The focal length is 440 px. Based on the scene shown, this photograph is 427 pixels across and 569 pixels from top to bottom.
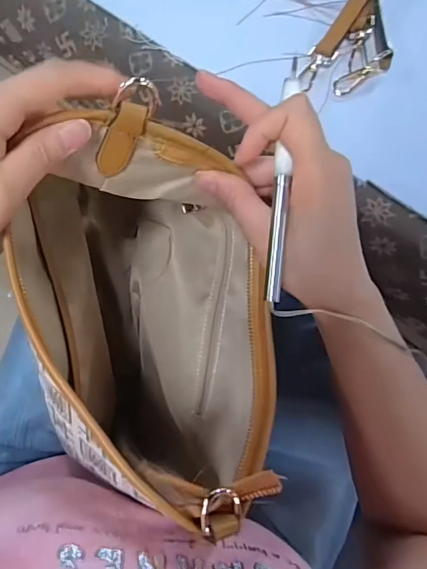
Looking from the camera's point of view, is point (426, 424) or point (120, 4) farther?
point (120, 4)

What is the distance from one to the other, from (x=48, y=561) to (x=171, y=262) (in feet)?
0.792

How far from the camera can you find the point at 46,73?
0.643ft

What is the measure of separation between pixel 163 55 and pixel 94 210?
0.148m

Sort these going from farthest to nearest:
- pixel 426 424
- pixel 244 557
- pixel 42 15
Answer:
pixel 42 15 > pixel 426 424 > pixel 244 557

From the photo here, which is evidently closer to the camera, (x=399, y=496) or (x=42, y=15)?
(x=399, y=496)

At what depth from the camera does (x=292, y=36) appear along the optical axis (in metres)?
0.388

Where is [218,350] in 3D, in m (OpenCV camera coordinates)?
(0.000, 0.049, 0.333)

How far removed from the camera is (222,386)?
320mm

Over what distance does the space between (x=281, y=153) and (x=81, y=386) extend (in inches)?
7.89

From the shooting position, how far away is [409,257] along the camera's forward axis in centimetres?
38.3

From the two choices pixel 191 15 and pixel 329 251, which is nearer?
pixel 329 251

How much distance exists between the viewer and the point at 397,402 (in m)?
0.312

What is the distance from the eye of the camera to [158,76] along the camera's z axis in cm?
37.2

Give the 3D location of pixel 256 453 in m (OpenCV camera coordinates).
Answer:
(0.022, 0.097, 0.259)

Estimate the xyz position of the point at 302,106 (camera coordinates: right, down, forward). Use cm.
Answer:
(4.3, -9.3, 23.6)

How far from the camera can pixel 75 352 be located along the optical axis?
29.3 cm

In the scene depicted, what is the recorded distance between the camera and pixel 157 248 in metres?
0.398

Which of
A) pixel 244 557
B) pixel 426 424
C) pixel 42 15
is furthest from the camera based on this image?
pixel 42 15

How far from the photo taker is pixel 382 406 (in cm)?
31.2

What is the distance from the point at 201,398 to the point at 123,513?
10.5cm

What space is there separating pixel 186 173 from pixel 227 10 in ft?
0.674

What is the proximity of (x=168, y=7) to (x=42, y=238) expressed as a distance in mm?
246
